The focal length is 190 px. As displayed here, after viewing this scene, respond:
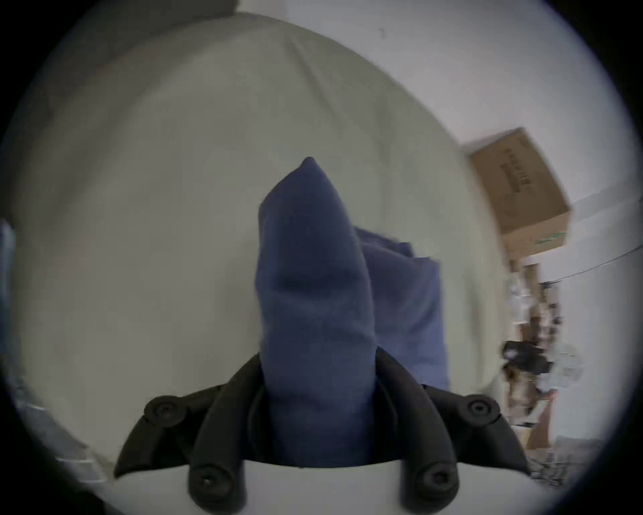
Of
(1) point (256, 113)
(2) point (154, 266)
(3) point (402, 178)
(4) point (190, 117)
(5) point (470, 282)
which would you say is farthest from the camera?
(5) point (470, 282)

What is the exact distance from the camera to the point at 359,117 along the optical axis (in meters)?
0.255

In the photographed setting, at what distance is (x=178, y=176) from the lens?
119mm

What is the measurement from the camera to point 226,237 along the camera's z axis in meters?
0.133

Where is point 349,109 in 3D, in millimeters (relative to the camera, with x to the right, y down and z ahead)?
(45, -244, 248)

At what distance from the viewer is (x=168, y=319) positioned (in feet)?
0.335

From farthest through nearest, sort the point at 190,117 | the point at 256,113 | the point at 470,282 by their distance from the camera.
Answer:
the point at 470,282 > the point at 256,113 > the point at 190,117

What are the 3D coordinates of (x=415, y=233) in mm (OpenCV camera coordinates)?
(126, -34, 238)

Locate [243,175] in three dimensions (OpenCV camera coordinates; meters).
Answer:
(-0.067, -0.072, 0.147)

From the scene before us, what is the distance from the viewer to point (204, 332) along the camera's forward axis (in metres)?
0.113

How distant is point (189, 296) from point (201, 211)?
2.54 inches

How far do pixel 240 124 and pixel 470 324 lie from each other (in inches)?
18.81

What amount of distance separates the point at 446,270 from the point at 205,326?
323 mm

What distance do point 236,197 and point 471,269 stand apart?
1.482ft

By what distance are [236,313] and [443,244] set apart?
311mm

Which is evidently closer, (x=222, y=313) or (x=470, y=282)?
(x=222, y=313)

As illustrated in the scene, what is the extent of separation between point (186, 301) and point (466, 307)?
0.415m

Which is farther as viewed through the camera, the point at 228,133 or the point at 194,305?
the point at 228,133

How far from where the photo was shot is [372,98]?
0.316m

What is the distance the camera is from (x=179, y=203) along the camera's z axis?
118 millimetres

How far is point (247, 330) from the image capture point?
0.419 ft

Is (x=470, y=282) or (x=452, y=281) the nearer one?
(x=452, y=281)

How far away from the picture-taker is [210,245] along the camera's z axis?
0.126 metres
